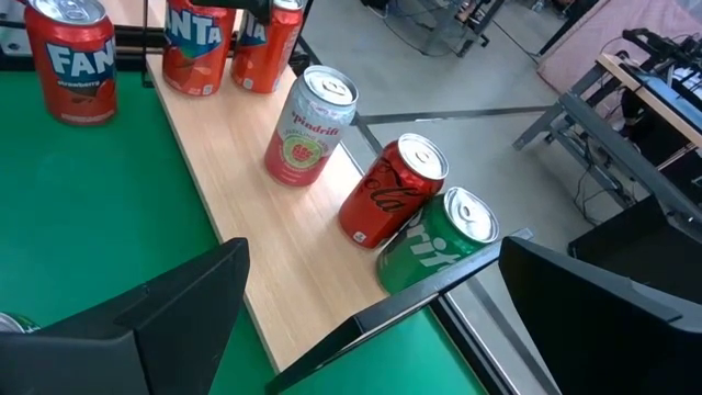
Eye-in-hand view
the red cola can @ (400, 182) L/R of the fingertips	Right
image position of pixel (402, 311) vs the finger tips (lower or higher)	Lower
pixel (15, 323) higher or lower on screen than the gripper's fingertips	Lower
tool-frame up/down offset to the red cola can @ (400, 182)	46 millimetres down
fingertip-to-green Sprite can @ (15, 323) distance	187 millimetres
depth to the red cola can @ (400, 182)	315 millimetres
